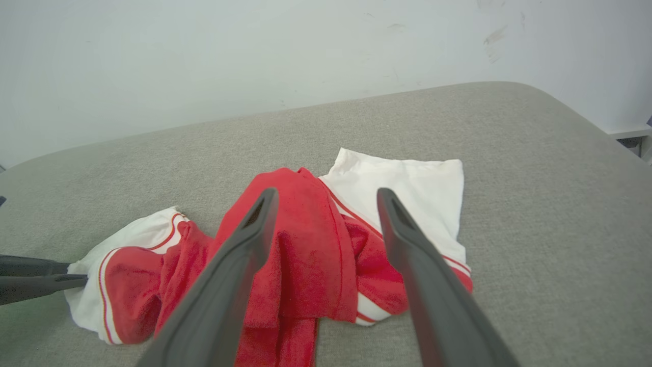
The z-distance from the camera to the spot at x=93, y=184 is 34.3 centimeters.
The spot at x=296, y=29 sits 49.3 centimeters from the camera.
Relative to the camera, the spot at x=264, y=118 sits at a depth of 42.3 centimeters.
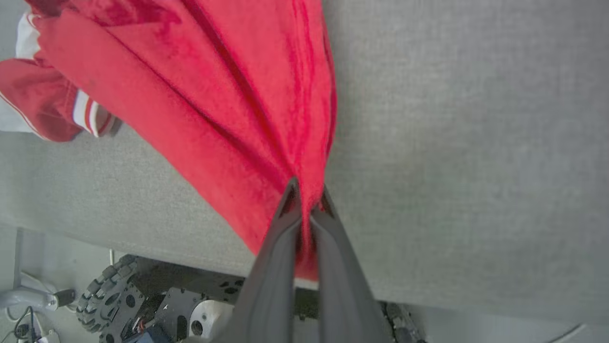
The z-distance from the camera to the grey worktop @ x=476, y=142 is 12.4 centimeters.
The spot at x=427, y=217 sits 13.1 centimeters from the camera.
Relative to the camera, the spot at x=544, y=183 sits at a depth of 11.6 centimeters.
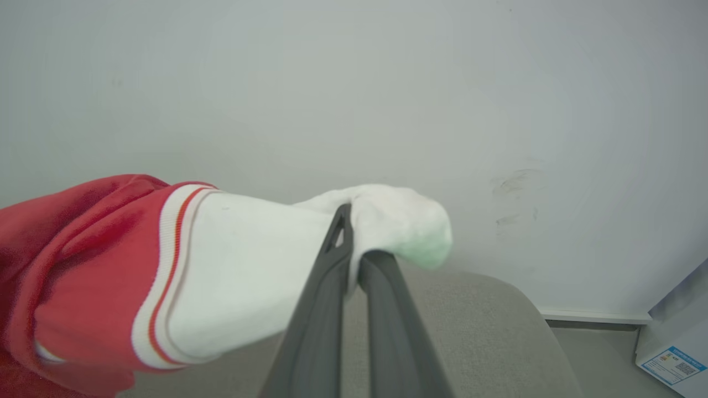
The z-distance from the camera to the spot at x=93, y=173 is 55.3 centimeters.
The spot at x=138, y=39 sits 41.2 centimeters from the camera.
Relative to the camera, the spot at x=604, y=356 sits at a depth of 61.6 centimeters.
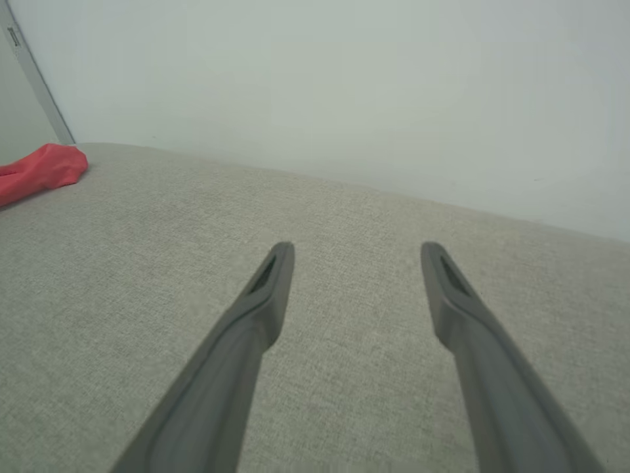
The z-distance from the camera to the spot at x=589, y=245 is 25.6 centimeters.
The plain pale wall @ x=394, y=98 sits 43.6 centimeters from the camera.
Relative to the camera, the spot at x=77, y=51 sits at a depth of 69.8 centimeters.
